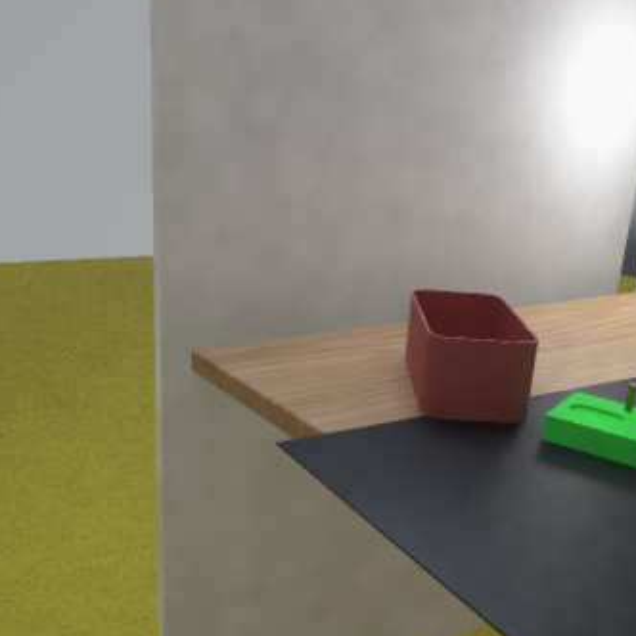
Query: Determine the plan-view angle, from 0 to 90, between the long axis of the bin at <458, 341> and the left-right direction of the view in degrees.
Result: 89
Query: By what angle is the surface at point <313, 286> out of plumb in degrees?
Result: 0
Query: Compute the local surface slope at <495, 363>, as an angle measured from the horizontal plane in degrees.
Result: 90
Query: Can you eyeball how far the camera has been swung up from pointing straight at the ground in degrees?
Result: 75
